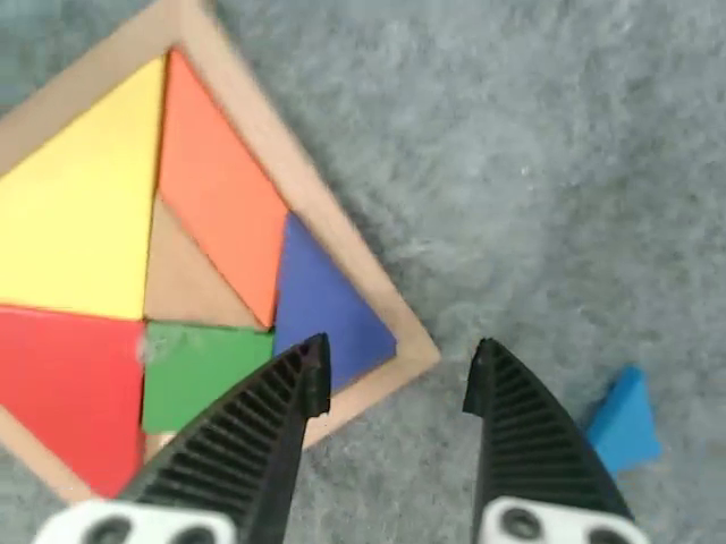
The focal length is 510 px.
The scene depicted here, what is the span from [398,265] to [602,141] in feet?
0.241

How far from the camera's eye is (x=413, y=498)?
0.617 feet

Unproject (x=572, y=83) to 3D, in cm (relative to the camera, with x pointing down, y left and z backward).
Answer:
(-5.4, -6.4, -15.4)

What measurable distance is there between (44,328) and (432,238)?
0.118m

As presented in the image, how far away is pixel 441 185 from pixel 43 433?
0.475ft

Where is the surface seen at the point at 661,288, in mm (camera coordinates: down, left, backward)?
(8, -103, -175)

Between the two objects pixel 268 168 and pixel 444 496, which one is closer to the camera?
pixel 268 168

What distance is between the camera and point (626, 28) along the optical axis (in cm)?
15.1

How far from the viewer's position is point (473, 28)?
14.7 cm

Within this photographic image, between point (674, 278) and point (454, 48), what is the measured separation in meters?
0.107

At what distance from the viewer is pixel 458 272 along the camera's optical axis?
16.6cm

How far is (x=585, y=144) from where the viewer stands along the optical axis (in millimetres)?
159

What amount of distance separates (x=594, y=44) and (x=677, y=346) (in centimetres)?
10.7

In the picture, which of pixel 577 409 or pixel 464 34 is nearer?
pixel 464 34

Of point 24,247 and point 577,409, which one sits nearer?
point 24,247

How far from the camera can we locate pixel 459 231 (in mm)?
163

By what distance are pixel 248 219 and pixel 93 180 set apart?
0.142 ft

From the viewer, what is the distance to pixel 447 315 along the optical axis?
0.558ft

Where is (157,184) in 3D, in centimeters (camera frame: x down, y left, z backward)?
(-2.3, 5.7, -14.6)

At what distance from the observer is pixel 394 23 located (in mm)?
145

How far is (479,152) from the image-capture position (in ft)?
0.514
